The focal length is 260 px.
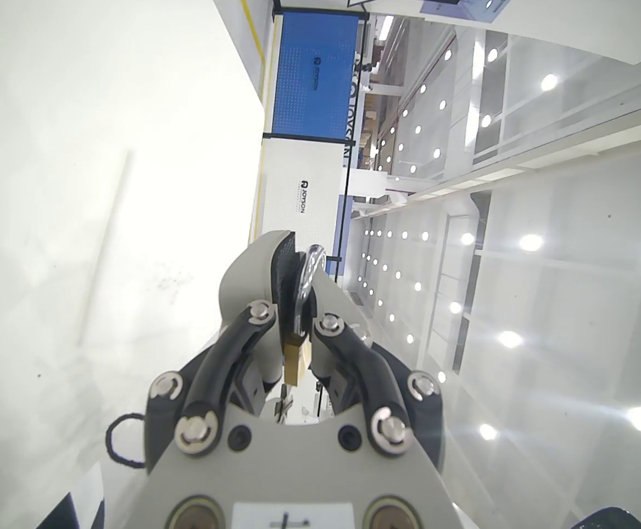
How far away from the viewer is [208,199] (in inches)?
17.84

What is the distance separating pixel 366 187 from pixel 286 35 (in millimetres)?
3128

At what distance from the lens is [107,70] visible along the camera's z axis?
200 millimetres

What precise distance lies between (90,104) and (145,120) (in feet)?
0.240

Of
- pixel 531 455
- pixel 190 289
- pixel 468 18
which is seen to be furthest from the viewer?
pixel 531 455

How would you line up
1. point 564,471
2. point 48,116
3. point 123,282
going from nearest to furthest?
point 48,116 < point 123,282 < point 564,471

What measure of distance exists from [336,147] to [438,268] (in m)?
3.363

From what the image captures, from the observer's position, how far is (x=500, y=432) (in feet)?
12.940

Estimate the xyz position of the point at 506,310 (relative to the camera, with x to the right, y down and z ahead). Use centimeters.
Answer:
(277.3, 69.0, 403.1)

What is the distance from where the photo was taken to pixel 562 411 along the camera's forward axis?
10.695 ft

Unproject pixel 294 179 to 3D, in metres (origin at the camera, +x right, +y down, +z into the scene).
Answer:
(-0.319, -1.029, 3.148)

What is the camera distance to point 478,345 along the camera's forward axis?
436.5 cm

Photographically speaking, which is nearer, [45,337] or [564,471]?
[45,337]

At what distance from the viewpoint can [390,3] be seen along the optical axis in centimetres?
254.6

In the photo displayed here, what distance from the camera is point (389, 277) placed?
669.8 centimetres

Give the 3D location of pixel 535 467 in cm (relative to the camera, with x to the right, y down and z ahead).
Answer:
(288.8, 272.7, 345.4)

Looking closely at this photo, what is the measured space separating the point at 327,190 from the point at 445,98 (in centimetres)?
392.7

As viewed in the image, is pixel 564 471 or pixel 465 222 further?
pixel 465 222

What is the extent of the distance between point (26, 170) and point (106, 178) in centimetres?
7.5

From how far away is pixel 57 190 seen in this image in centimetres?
17.6

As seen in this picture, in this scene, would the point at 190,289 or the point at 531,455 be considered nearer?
the point at 190,289

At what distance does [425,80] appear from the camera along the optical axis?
18.721ft

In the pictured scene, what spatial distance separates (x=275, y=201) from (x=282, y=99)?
1.204 m
